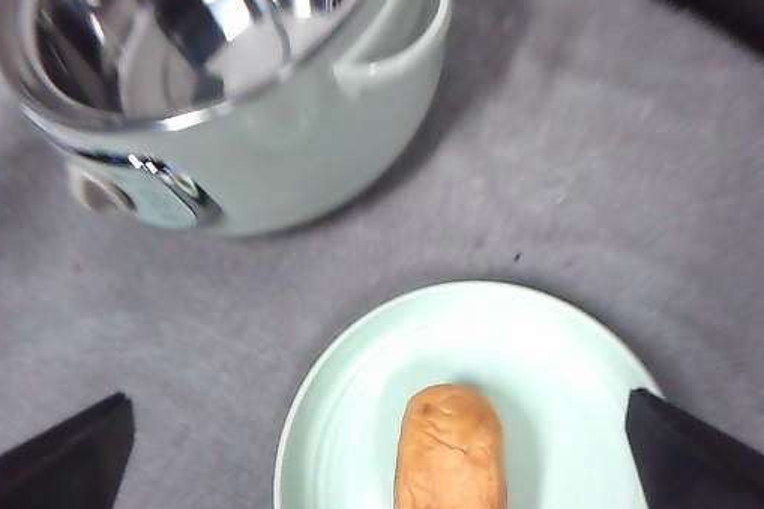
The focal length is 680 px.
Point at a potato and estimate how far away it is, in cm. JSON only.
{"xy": [449, 476], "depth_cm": 30.4}
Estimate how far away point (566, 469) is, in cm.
33.7
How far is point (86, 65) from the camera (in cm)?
39.8
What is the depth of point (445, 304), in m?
0.374
